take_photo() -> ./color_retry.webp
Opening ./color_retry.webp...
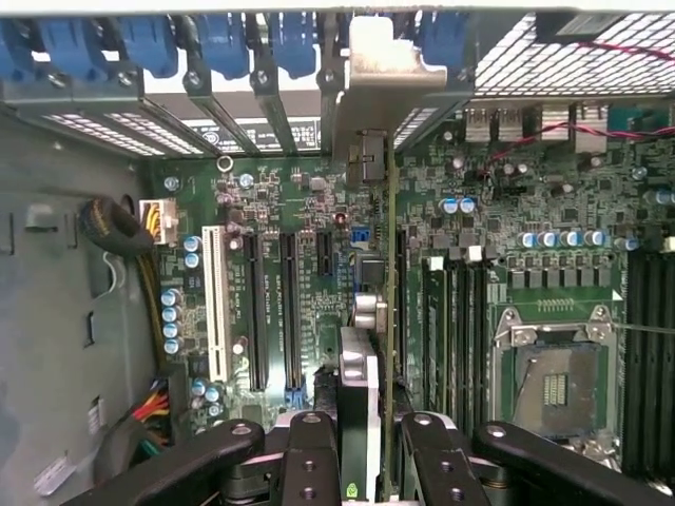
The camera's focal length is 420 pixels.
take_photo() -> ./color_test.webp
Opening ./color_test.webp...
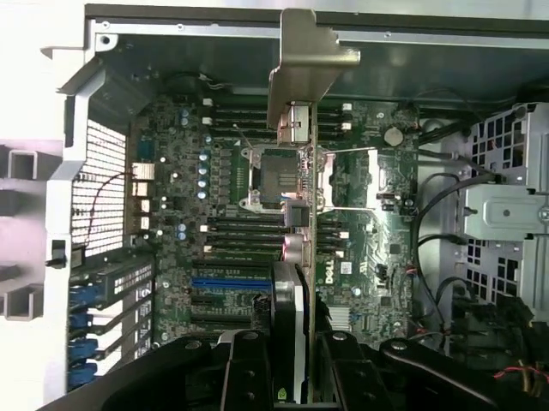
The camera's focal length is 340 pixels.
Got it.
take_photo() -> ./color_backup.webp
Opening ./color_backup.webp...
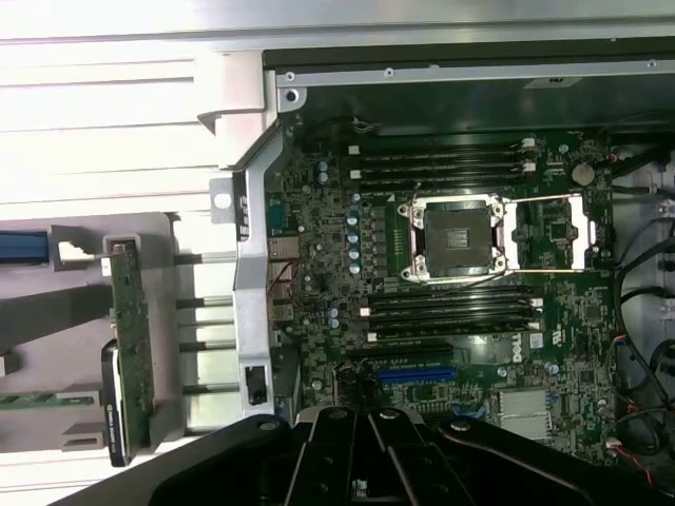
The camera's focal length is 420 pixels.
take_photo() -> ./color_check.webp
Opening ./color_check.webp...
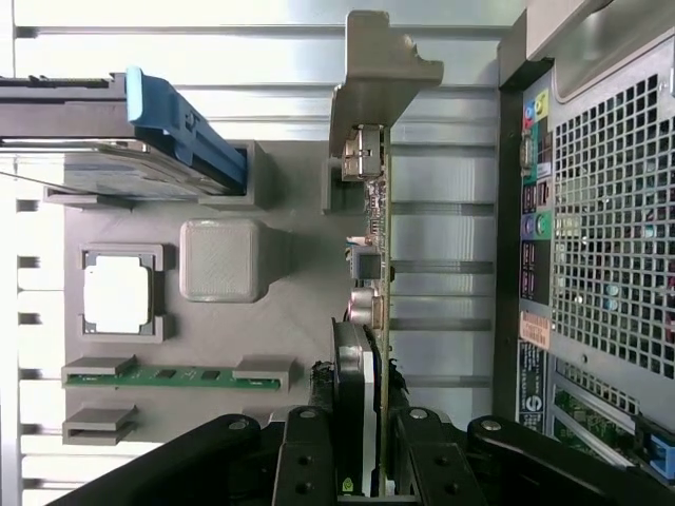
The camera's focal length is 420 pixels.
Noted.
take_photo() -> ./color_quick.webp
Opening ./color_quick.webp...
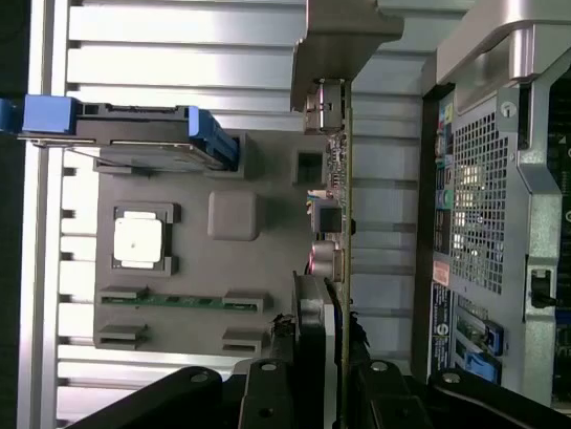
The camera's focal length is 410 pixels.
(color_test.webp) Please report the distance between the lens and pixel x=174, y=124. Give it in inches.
14.6 in
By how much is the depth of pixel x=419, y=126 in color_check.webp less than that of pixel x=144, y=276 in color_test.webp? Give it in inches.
2.5 in
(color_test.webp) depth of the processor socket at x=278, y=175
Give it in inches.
14.5 in
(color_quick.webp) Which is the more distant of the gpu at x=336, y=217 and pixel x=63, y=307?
pixel x=63, y=307
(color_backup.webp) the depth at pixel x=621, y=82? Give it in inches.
9.0 in
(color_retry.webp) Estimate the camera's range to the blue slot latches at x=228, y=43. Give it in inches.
4.4 in
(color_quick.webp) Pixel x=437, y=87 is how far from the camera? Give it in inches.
13.0 in
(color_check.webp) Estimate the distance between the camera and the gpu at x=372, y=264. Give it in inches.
5.6 in
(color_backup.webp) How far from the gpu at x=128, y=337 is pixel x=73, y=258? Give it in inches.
3.9 in
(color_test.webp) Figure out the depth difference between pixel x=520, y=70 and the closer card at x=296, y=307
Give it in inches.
5.9 in
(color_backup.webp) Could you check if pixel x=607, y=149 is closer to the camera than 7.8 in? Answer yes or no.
no
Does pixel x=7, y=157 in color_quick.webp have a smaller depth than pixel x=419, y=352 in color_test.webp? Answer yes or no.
no
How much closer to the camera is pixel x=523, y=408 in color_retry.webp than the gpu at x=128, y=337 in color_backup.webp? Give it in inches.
2.4 in
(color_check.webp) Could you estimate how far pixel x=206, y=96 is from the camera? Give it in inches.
11.3 in
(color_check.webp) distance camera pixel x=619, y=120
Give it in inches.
6.7 in
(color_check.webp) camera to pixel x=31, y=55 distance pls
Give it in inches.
11.4 in
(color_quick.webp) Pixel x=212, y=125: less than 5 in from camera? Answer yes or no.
no
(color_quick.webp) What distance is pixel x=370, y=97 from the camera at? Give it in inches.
14.9 in
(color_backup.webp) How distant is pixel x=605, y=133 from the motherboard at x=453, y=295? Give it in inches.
7.7 in
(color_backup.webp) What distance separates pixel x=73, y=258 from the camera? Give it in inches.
13.7 in
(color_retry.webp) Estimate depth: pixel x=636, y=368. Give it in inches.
9.8 in
